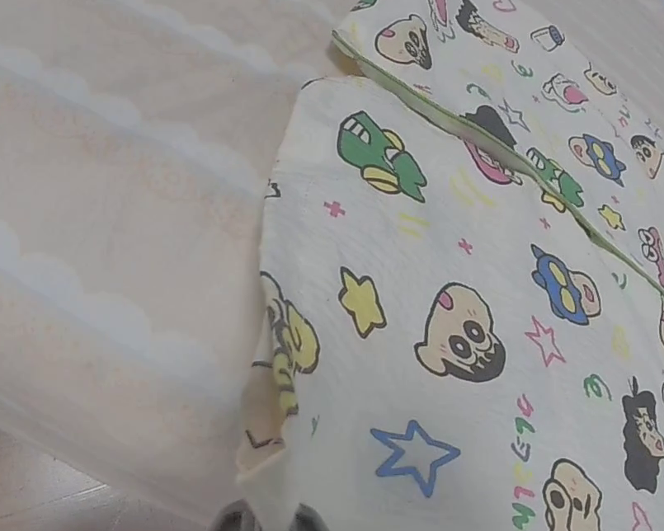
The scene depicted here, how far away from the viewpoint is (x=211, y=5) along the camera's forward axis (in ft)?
0.735

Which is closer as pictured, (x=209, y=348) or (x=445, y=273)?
(x=209, y=348)

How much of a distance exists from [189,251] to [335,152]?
0.076m

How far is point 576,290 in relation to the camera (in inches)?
8.74

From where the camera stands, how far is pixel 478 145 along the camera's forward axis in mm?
231

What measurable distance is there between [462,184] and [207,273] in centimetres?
13.2

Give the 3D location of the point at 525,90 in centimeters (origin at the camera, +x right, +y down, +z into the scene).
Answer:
(15.1, -13.4, 31.0)

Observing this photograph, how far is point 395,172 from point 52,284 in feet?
0.493

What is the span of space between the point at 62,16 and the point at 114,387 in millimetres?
193

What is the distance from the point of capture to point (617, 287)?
0.791 ft

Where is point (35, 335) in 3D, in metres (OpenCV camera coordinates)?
(-0.107, 0.025, 0.131)

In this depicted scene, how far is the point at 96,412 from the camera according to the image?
0.137 metres

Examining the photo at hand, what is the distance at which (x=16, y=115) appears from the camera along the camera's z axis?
14.9 centimetres

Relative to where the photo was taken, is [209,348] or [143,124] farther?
[143,124]

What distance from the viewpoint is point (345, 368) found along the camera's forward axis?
147 mm

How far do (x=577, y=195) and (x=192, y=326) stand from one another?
0.809 ft

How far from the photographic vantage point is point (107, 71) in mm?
177

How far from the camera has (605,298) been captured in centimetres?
23.1

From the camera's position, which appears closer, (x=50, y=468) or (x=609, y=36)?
(x=50, y=468)

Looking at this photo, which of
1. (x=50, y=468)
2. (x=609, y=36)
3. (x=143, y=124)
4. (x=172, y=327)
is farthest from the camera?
(x=609, y=36)

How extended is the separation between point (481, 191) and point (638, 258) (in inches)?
5.81

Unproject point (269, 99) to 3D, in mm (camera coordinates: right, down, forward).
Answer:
(-30, -83, 205)

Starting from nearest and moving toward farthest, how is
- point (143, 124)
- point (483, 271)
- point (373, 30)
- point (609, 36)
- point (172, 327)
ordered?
1. point (172, 327)
2. point (143, 124)
3. point (483, 271)
4. point (373, 30)
5. point (609, 36)
